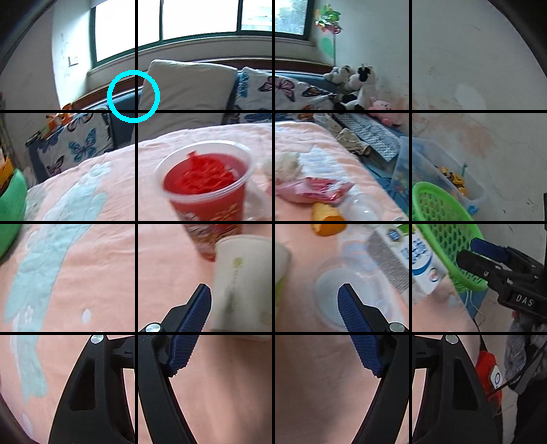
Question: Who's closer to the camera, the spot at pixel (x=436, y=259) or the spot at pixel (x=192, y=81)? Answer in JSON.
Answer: {"estimate": "spot at pixel (x=436, y=259)"}

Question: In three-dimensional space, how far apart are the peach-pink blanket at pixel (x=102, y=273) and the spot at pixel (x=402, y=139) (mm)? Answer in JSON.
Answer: {"estimate_mm": 1049}

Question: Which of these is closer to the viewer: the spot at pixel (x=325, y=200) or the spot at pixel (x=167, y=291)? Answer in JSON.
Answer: {"estimate": "spot at pixel (x=167, y=291)"}

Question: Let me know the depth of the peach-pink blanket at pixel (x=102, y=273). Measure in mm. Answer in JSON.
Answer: {"estimate_mm": 205}

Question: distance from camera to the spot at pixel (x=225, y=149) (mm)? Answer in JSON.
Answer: {"estimate_mm": 197}

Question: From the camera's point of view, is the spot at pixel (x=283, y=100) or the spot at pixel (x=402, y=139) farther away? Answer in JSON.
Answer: {"estimate": "spot at pixel (x=283, y=100)"}

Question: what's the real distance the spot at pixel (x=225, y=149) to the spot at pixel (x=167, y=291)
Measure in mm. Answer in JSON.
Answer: {"estimate_mm": 163}

